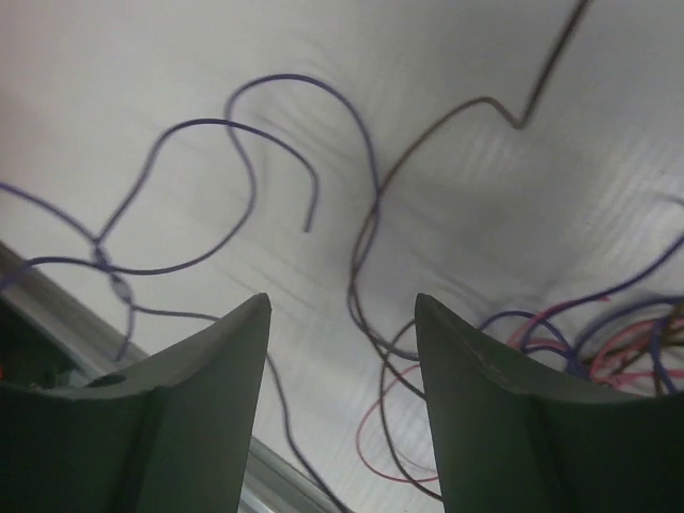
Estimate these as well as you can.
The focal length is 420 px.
camera-to-surface at column 416, row 98 distance (cm): 15.2
the surface at column 623, row 86 compared to the surface at column 144, row 102, nearer: surface at column 623, row 86
viewer distance to the surface at column 219, row 295 (cm): 21.3
